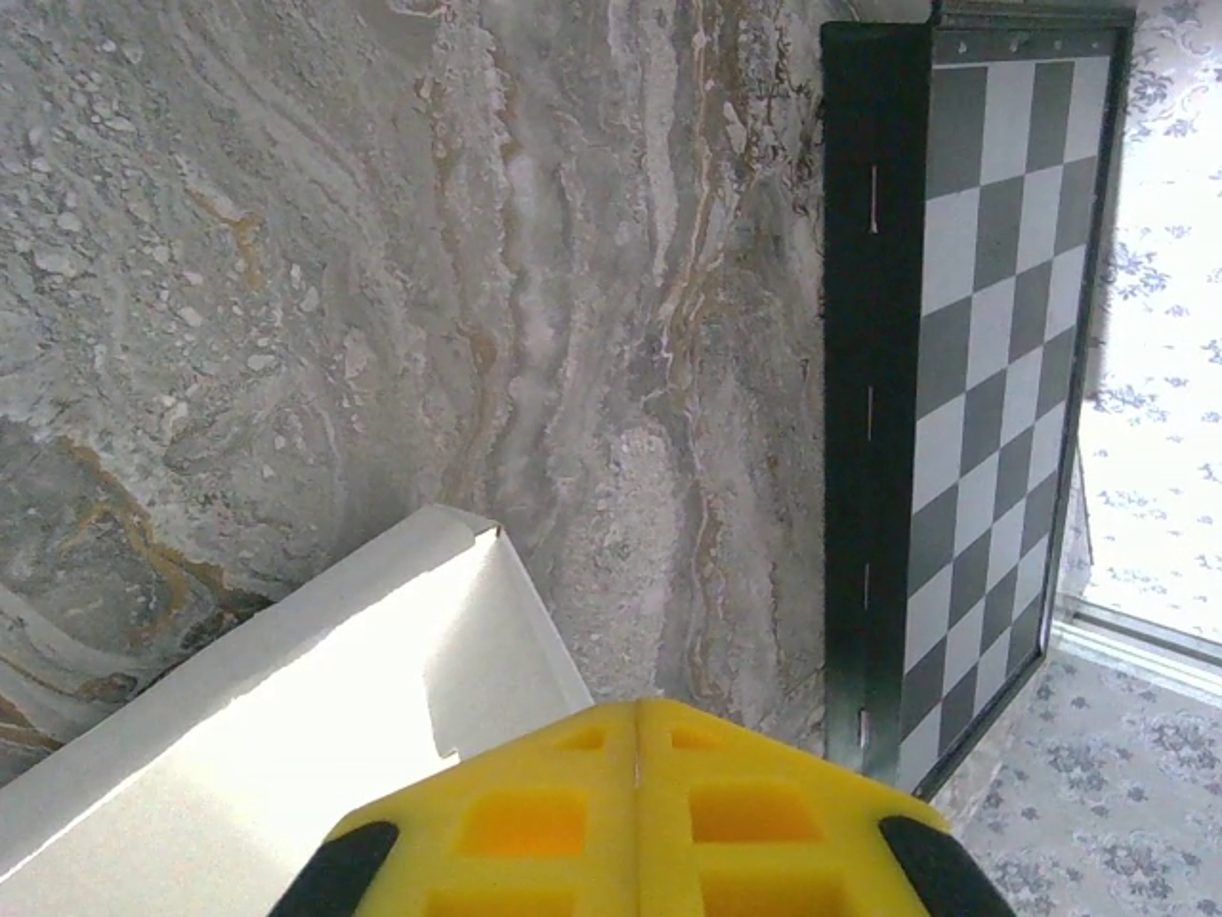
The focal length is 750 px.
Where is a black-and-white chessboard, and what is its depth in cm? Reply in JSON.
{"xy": [969, 132], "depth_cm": 25.9}
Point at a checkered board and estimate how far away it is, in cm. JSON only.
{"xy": [1016, 125], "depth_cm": 28.1}
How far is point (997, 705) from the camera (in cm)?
42.1
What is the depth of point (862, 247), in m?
0.271
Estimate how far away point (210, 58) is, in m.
0.140
